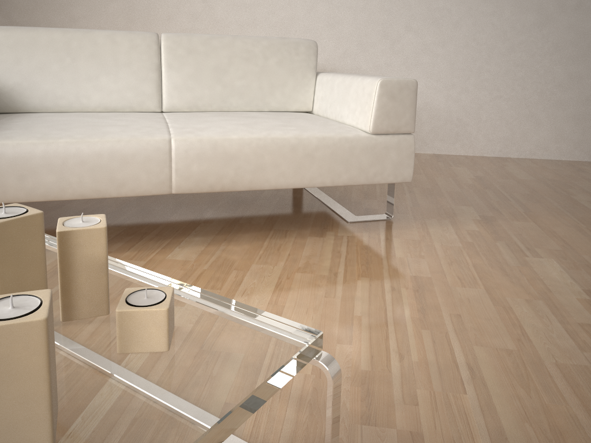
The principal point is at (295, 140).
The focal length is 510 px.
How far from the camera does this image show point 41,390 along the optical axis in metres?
0.48

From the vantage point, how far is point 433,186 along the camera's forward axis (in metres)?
2.65

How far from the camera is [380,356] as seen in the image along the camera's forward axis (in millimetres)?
1098

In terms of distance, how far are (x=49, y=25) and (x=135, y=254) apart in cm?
291

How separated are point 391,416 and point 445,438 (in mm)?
97

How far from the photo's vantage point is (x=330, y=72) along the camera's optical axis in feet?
7.66

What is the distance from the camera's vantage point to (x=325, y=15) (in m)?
3.57

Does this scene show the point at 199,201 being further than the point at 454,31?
No

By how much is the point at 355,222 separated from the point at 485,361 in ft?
3.11

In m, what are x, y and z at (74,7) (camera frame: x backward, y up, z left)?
(-3.81, 1.01, 1.67)

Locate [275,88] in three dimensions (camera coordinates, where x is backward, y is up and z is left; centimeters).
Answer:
(-231, 24, 9)

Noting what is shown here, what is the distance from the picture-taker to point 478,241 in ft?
5.99

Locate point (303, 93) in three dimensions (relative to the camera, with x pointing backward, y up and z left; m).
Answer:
(-2.36, 0.22, -0.04)

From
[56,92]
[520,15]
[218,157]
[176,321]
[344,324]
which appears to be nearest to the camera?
[176,321]

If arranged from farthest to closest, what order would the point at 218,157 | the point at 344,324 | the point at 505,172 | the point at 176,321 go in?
the point at 505,172, the point at 218,157, the point at 344,324, the point at 176,321

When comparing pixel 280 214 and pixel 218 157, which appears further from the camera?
pixel 280 214

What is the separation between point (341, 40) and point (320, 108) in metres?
1.42

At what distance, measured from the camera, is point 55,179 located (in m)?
1.52

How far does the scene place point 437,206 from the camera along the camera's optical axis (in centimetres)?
227

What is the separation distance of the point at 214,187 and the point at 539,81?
105 inches

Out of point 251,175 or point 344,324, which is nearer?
point 344,324

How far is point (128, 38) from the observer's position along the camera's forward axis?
84.9 inches

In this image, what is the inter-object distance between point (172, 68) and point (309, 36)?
5.31ft
